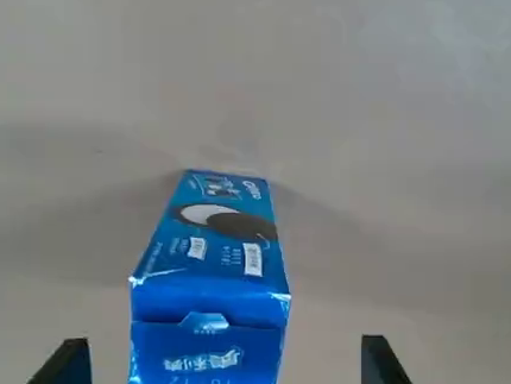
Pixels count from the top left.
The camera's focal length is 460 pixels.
The separation between the fingertips and the blue pack measures 2 cm.
